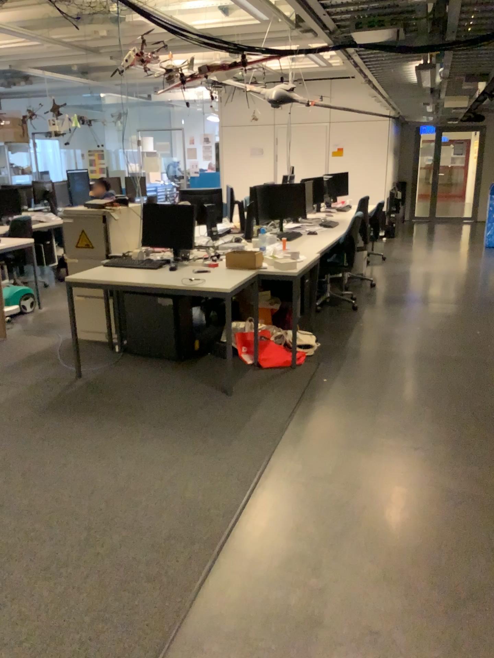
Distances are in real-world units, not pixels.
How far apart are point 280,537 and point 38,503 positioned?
1.10 metres

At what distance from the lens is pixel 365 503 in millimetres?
2467

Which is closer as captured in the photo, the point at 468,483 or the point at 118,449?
the point at 468,483

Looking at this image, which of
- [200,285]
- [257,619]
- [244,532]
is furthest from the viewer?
[200,285]

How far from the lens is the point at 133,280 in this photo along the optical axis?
12.3ft

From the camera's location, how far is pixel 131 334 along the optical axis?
14.3 feet

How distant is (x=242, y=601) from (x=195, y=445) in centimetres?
115

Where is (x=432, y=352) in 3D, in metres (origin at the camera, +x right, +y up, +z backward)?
(1.47, -0.24, -4.34)

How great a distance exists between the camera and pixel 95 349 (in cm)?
449

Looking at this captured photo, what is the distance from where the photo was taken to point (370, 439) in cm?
303

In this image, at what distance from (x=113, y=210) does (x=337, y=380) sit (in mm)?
2292

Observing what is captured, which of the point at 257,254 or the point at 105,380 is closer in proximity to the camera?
the point at 105,380

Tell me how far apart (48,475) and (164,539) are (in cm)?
80

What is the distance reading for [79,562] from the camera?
2119 mm

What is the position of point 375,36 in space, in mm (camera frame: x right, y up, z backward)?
(692, 1527, -2945)

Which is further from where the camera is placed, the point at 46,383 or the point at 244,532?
the point at 46,383

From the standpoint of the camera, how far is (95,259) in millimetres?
4426

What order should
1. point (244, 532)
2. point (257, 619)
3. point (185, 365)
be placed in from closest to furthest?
point (257, 619)
point (244, 532)
point (185, 365)

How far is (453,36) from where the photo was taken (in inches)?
121

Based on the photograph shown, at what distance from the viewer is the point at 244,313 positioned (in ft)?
13.6

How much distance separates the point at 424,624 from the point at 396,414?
5.21ft

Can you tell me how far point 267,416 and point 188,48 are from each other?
244 centimetres

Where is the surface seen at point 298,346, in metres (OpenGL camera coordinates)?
(0.40, -0.19, -4.17)
